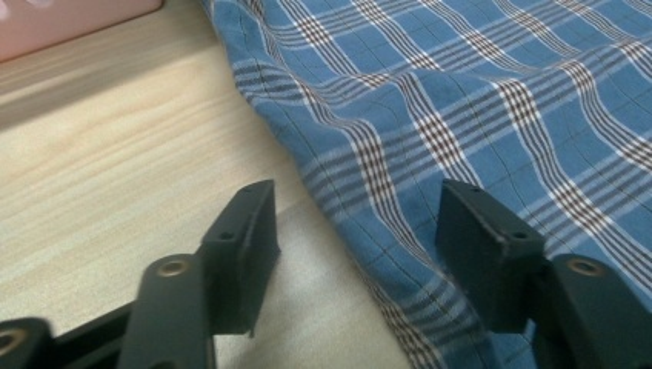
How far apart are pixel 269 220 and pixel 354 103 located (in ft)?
0.19

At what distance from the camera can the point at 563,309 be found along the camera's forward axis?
57 millimetres

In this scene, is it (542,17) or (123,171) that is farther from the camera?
(542,17)

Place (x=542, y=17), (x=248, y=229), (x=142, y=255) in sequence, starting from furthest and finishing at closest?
(x=542, y=17) → (x=142, y=255) → (x=248, y=229)

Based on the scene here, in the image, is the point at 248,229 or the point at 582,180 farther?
the point at 582,180

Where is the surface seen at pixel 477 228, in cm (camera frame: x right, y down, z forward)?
(3.5, 1.0, 7.7)

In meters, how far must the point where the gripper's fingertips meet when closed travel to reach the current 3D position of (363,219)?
0.02

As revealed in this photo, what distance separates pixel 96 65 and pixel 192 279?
0.436ft

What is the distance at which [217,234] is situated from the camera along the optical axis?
0.07 meters

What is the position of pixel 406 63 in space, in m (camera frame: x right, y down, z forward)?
(0.036, -0.054, 0.149)

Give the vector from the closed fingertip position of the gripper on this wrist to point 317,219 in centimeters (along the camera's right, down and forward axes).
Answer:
(-1.3, 0.5, 0.4)

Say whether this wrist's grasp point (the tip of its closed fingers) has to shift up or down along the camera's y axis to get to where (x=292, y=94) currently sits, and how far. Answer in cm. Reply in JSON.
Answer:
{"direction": "up", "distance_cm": 3.9}

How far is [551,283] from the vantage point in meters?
0.06

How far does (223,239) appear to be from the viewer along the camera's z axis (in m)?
0.07

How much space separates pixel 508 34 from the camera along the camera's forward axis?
0.16 metres

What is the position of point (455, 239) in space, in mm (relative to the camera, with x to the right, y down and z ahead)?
(34, 14, 87)

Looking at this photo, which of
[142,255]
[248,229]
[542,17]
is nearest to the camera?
[248,229]

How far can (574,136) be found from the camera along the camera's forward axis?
12.6 centimetres

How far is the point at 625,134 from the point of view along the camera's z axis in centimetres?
13.3

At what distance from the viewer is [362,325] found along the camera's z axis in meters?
0.10

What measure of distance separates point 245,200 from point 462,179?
0.07m

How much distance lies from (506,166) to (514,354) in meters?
0.06

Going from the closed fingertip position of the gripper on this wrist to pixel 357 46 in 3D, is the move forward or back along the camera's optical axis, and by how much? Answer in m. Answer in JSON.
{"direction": "forward", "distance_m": 0.040}

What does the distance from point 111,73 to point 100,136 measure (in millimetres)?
33

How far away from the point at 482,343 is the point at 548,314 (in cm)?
2.5

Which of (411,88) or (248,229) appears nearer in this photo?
(248,229)

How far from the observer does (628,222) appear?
10.6cm
